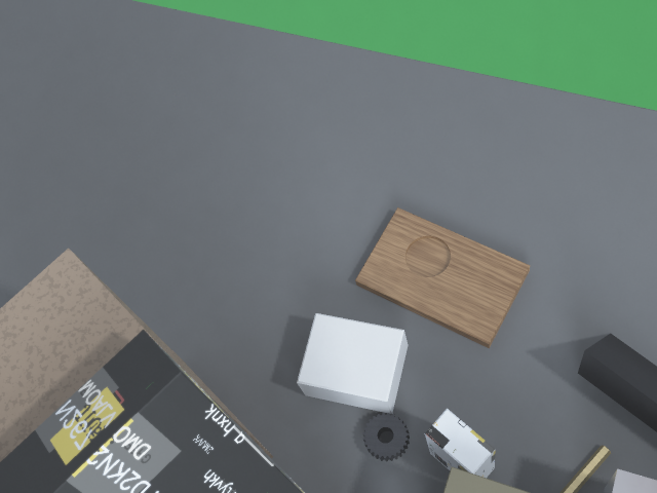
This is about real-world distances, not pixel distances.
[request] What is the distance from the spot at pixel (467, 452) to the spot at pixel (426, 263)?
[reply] Around 5.6 inches
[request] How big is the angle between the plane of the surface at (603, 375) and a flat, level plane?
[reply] Around 90°
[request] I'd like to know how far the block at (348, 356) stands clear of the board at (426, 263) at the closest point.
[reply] Around 0.8 inches
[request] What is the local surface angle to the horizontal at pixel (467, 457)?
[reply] Around 0°
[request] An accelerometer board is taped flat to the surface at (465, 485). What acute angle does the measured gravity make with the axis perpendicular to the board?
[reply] Around 0°
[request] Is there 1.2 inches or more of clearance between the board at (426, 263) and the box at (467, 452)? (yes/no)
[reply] Yes
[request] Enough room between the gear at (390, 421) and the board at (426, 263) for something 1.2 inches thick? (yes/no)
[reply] Yes
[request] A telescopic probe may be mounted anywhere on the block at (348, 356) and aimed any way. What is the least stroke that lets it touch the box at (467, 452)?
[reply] Around 1.3 inches
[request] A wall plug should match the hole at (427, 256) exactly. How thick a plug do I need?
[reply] Around 1.1 inches
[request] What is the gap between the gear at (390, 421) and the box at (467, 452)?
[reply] Around 0.5 inches
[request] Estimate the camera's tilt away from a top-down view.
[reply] Around 26°
